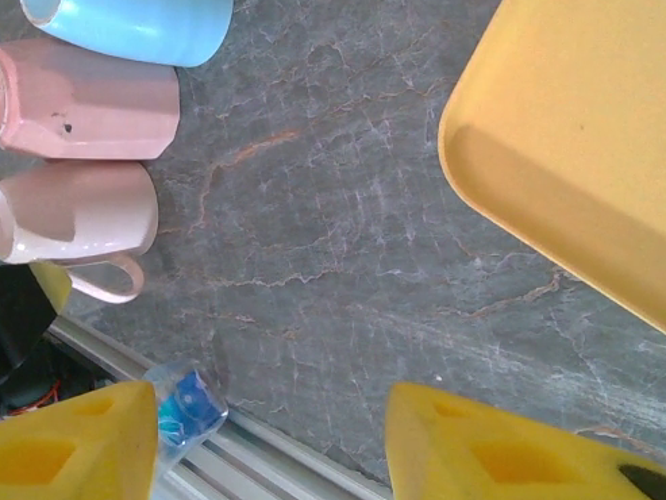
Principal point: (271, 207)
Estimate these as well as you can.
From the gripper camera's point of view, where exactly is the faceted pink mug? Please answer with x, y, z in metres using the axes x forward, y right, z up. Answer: (0.323, -0.115, 0.062)
